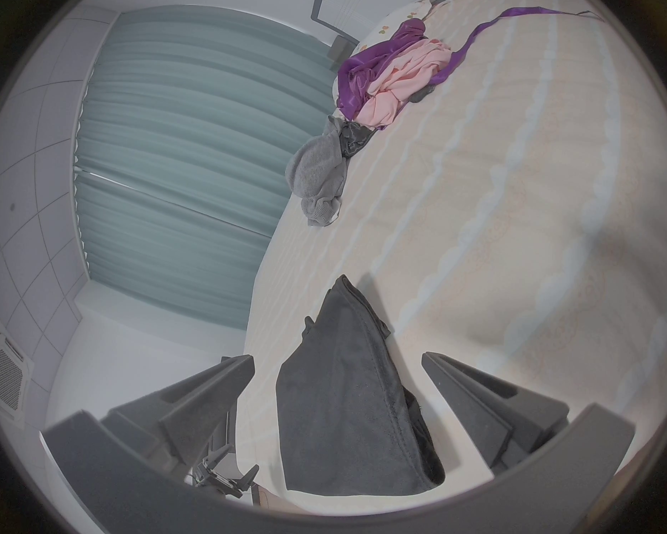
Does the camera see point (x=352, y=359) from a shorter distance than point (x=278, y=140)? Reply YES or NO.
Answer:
YES
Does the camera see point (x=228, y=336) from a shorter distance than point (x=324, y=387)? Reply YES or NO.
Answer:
NO
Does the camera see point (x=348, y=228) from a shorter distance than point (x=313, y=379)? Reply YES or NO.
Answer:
NO
